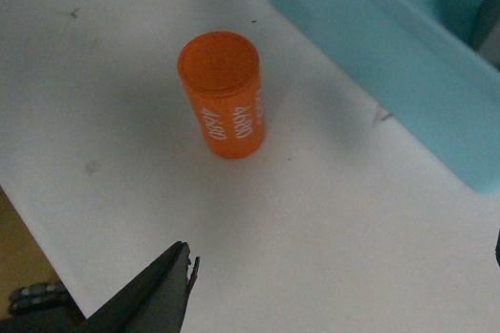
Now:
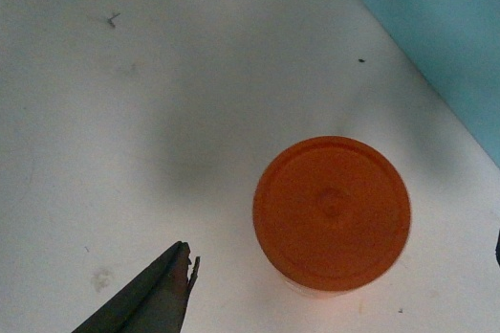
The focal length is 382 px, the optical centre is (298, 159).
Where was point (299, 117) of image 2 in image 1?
hidden
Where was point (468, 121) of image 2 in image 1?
[324, 46]
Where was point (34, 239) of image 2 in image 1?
[40, 153]
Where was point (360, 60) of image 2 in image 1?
[253, 21]
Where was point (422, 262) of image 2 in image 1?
[302, 132]
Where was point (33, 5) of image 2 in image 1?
[12, 9]
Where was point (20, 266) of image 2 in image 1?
[32, 169]
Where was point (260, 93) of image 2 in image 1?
hidden
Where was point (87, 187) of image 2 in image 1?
[72, 117]
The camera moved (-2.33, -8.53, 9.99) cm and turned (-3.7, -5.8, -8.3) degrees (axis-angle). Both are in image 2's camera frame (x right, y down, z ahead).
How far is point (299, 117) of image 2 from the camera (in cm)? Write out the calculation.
In image 1: hidden, so can't triangulate
Depth ≈ 20.9 cm
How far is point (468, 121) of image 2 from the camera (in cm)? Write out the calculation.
In image 1: (324, 46)
Lens distortion: small
Without the rotation = (324, 46) rotated by (3.7, 5.8, 8.3) degrees = (383, 25)
Shift in y = 25 - 121 = -96 px
Pixels from centre = 25 - 159 = -134 px
Depth = (focal length × move down - pixels from centre × move ahead) / shift = (382 × (-8.53) - (-134) × 9.99) / (-96) = (-3258.46 - (-1338.66)) / (-96) = -1919.8 / (-96) = 20.0 cm
